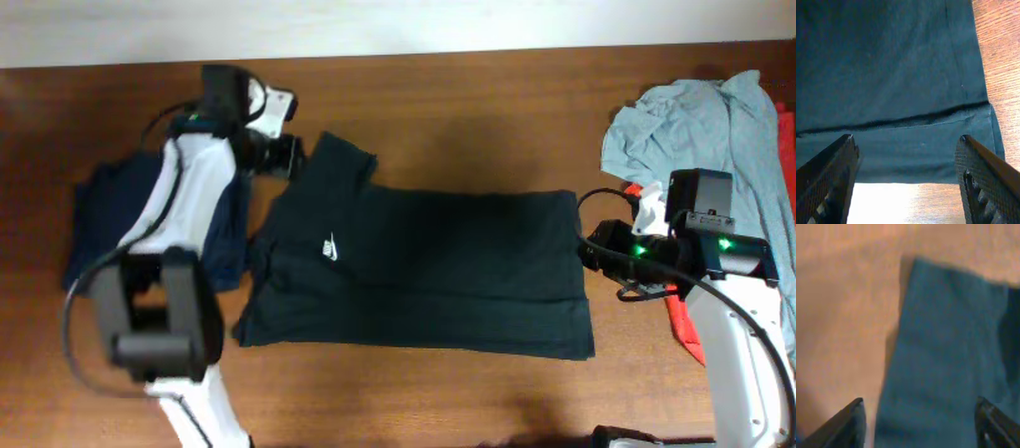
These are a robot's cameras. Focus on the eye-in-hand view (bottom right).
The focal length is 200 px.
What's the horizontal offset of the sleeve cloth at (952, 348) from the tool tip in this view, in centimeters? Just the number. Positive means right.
3.0

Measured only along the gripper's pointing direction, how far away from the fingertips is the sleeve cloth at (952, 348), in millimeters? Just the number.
98

